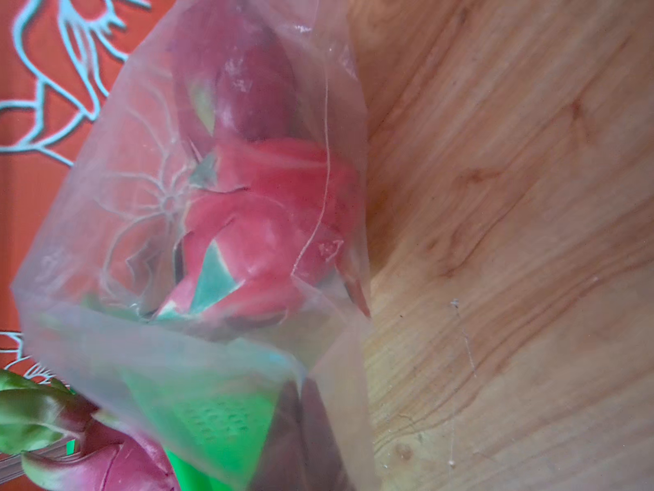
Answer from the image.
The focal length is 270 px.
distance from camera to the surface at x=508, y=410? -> 0.129 metres
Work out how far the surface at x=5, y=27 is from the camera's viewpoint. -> 0.199 metres
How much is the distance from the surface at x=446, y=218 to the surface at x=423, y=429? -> 0.104 metres
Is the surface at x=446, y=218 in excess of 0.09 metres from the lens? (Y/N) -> Y
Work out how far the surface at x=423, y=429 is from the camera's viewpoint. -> 0.152 metres
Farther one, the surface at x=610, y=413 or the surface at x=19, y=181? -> the surface at x=19, y=181
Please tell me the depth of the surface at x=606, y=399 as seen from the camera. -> 0.111 metres
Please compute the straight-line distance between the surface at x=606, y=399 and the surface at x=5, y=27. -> 0.440 metres
